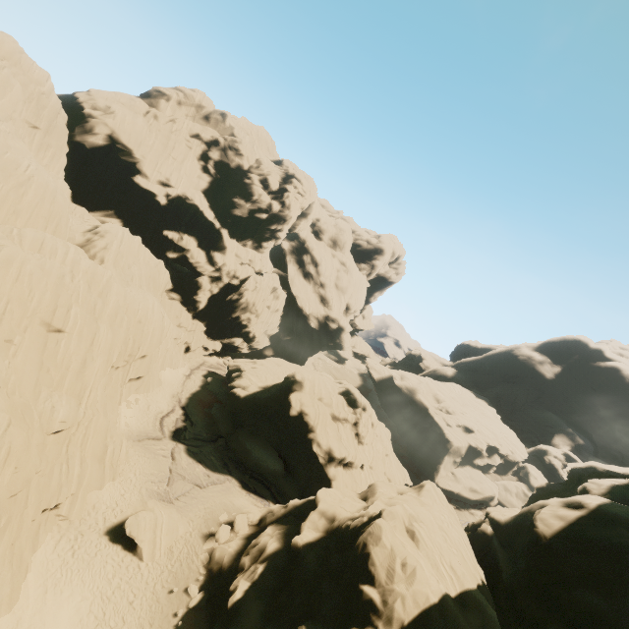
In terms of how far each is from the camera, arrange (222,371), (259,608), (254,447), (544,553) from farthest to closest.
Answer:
1. (222,371)
2. (254,447)
3. (544,553)
4. (259,608)

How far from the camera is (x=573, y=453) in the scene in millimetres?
68688

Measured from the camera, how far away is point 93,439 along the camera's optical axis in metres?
24.5

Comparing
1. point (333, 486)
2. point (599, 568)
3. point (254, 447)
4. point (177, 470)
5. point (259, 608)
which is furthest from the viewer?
point (254, 447)

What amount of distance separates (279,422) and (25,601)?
951 inches

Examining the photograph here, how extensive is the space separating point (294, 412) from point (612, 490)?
30.9 meters

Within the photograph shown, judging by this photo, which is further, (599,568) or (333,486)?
(333,486)

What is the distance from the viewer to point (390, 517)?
1975 centimetres

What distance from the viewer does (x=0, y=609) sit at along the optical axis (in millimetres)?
14594

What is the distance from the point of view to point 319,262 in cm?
7969

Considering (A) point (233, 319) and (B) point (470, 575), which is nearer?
(B) point (470, 575)

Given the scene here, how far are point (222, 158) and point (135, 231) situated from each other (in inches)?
797

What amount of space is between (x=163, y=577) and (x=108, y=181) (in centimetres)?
4932

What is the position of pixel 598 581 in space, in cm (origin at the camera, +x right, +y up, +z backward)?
(1741, -1639, -1931)

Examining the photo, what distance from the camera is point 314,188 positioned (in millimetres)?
65062

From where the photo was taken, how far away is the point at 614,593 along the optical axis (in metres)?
18.4

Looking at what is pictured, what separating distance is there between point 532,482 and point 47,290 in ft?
252

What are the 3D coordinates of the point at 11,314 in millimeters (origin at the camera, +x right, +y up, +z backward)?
(-18634, -30, -19328)

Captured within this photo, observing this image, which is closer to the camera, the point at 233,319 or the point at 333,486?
the point at 333,486

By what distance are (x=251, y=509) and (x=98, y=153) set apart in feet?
165

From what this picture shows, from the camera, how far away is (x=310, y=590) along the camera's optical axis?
17844 millimetres

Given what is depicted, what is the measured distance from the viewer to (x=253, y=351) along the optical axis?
7162 cm

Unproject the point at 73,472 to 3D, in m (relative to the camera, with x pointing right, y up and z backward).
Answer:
(-16.25, -10.63, -21.19)
